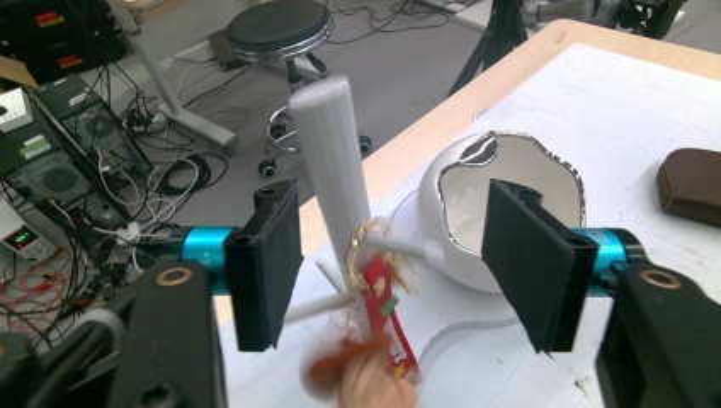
**Between point x=495, y=345 and point x=102, y=269, which is nearer the lens?**
Point x=495, y=345

**How far would I have to move to get from point x=19, y=111 to point x=102, y=269 in a straight line? Use cm.**
55.4 centimeters

**Looking at this photo, what's the depth of point x=31, y=257? Use cm.**
120.3 centimeters

**What's the distance from my viewpoint to point x=96, y=298? Use cm.**
112.5 centimeters

**Which is at a greater distance from the camera, point x=19, y=111 or point x=517, y=39?**
Point x=517, y=39

